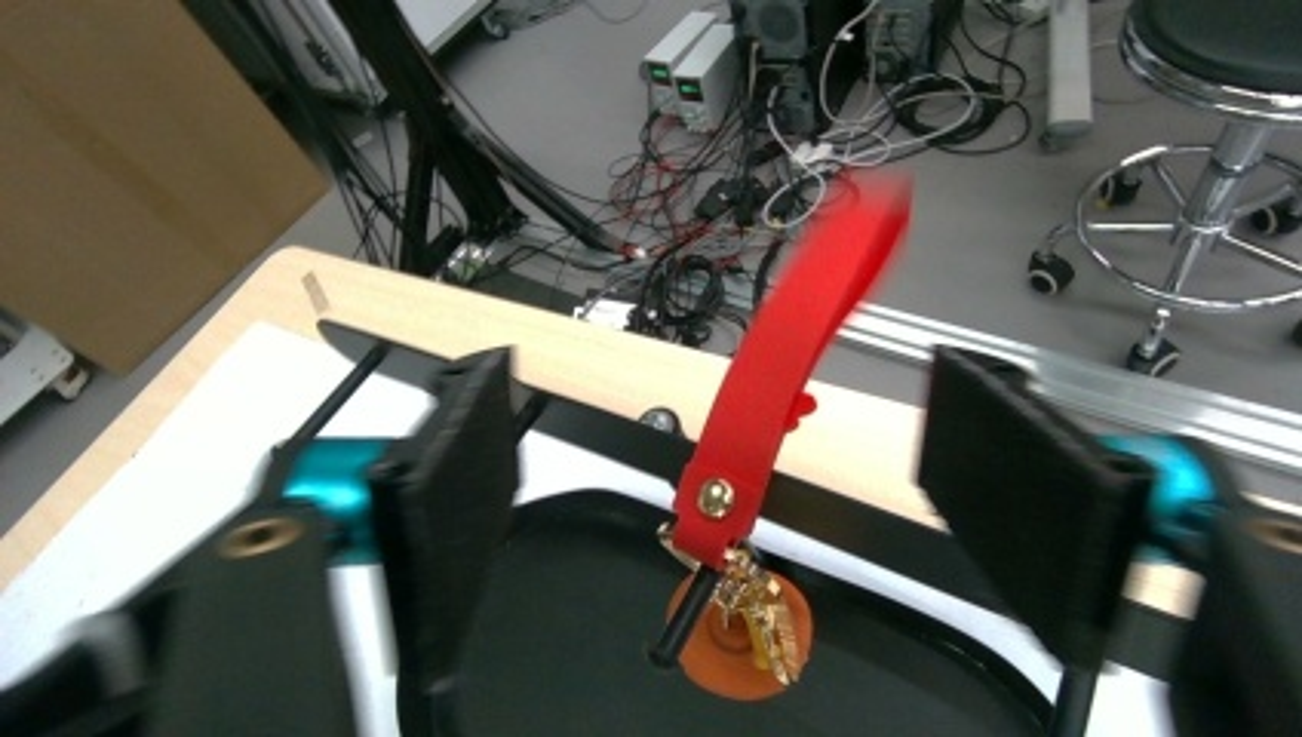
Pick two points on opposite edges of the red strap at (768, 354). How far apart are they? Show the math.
True size: about 1.5 cm
Edge pixels: (743, 341), (808, 375)
Size in the image = sqrt((808 - 743)^2 + (375 - 341)^2) = 73 px
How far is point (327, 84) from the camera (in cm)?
187.4
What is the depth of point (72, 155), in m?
1.39
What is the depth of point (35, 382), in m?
1.62
